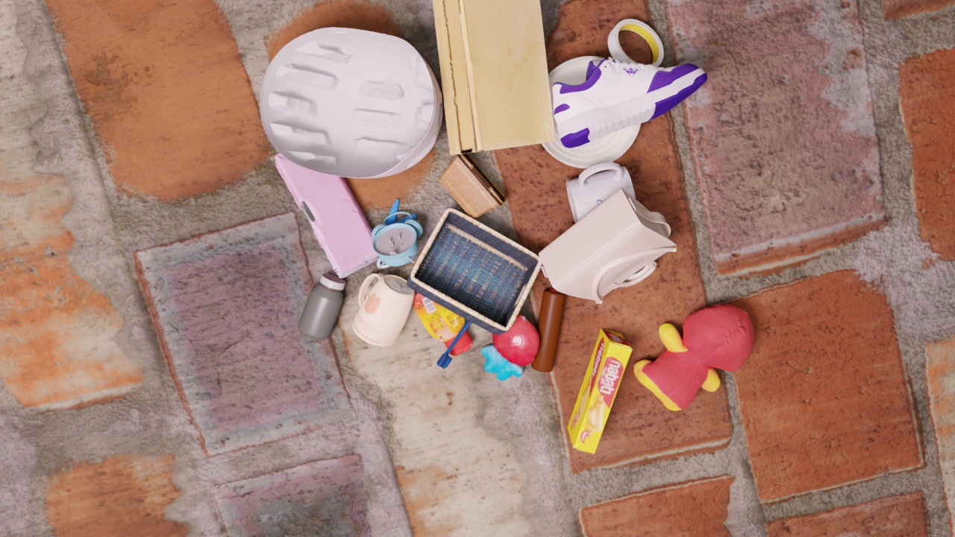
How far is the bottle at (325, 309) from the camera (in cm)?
119.6
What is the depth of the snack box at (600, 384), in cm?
119.6
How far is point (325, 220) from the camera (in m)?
1.107
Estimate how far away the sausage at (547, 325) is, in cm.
120.7
